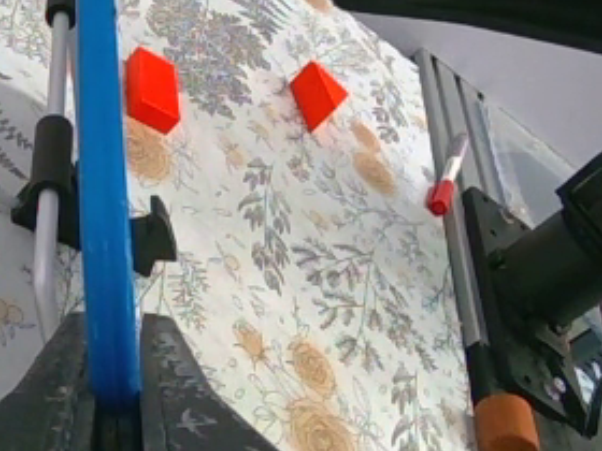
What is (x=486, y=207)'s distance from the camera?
0.707 metres

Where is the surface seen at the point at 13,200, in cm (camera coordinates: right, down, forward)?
(-12.2, -1.1, 38.0)

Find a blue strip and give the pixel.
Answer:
(97,82)

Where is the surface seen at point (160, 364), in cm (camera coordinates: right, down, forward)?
(-1.8, 1.7, 11.5)

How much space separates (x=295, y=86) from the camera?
63.9 cm

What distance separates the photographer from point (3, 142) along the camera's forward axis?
400 millimetres

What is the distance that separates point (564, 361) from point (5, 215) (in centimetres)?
38.3

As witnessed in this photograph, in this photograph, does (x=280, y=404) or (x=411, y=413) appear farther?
(x=411, y=413)

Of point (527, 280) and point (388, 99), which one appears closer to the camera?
point (527, 280)

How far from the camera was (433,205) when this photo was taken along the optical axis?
669 millimetres

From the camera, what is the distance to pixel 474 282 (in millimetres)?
620

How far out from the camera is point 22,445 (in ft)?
0.281

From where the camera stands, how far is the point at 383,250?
0.583 meters

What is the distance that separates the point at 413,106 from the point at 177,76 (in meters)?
0.308

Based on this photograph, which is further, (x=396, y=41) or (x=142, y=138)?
(x=396, y=41)

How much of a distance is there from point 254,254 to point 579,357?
0.288m

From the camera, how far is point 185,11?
612mm

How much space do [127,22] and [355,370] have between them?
245 mm
